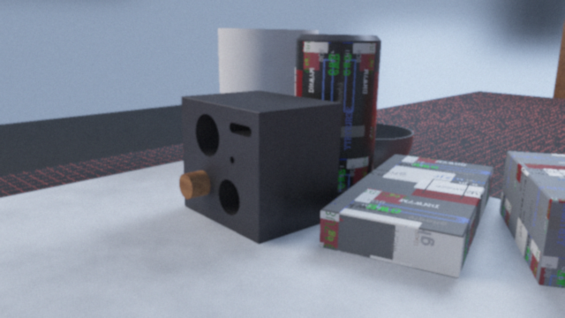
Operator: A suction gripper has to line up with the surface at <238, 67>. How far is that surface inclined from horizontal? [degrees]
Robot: 89
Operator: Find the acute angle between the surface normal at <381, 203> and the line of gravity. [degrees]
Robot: 0
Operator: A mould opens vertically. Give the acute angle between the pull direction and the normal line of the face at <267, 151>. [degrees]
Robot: 90
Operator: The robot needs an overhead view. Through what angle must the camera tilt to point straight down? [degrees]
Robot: 76
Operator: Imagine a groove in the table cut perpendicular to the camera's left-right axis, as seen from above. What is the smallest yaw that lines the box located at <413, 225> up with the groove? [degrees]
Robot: 27
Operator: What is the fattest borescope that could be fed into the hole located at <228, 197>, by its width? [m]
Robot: 0.02
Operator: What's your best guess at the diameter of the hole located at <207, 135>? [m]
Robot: 0.03
